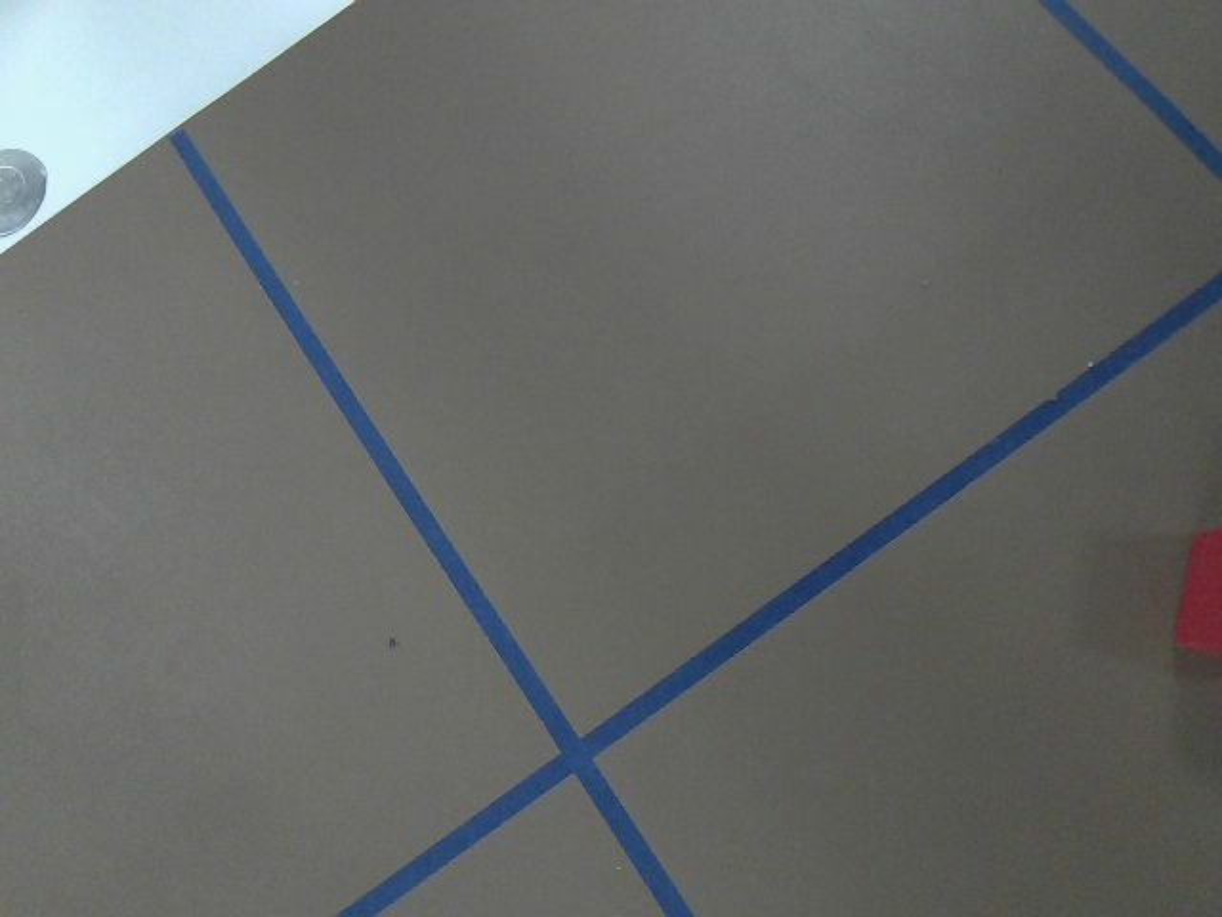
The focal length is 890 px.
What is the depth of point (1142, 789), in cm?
36.8
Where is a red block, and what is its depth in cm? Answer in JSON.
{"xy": [1198, 629], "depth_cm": 36.7}
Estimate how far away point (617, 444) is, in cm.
42.6
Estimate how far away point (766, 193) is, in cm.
44.1
